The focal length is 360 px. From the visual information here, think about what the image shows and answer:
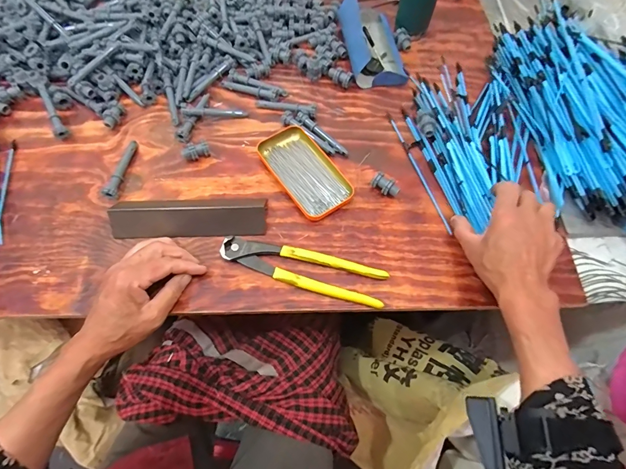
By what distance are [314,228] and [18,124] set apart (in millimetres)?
488

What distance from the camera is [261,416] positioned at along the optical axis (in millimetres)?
541

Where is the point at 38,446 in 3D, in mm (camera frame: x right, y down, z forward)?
(-269, 208, 348)

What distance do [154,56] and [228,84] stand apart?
4.53 inches

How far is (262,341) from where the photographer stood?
0.63 m

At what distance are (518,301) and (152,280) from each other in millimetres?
376

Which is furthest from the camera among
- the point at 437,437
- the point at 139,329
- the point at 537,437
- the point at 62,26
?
the point at 62,26

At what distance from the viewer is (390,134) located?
1.778 feet

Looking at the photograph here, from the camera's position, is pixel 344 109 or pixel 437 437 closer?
pixel 437 437

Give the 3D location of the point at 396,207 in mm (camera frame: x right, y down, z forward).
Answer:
(114, -37, 488)

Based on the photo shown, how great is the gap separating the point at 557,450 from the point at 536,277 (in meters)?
0.16

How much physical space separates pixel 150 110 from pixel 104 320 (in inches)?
13.36

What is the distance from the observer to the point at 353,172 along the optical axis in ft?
1.67

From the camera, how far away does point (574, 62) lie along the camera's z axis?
21.17 inches

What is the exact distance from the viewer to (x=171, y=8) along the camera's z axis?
0.60 meters

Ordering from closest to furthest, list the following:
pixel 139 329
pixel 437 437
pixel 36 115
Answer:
pixel 139 329 → pixel 437 437 → pixel 36 115

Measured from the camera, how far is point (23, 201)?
1.577ft

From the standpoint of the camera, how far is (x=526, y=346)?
1.073ft

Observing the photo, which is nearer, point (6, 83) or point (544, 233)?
point (544, 233)

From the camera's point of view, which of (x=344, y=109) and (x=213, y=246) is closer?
(x=213, y=246)

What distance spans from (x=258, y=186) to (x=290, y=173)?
0.160ft

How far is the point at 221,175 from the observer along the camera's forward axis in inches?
19.79

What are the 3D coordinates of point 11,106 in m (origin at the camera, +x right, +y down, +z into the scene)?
(-0.464, -0.197, 0.547)
